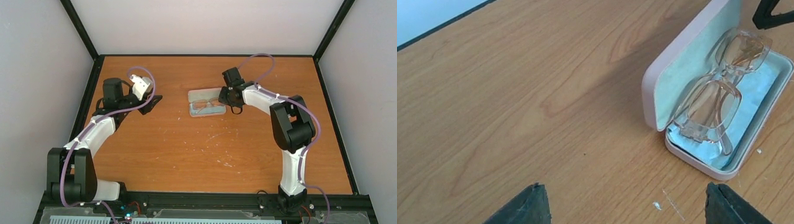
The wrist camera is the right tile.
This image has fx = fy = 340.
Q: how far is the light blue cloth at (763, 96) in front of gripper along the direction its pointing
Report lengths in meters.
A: Approximately 0.226 meters.
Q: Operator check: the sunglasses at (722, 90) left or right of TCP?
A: Hmm, right.
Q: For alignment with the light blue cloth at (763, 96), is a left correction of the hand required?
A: No.
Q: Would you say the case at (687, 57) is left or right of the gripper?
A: Right!
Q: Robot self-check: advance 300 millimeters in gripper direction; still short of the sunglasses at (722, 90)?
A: No.
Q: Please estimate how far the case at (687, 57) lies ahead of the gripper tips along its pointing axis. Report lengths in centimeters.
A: I'd say 19.6 centimeters.
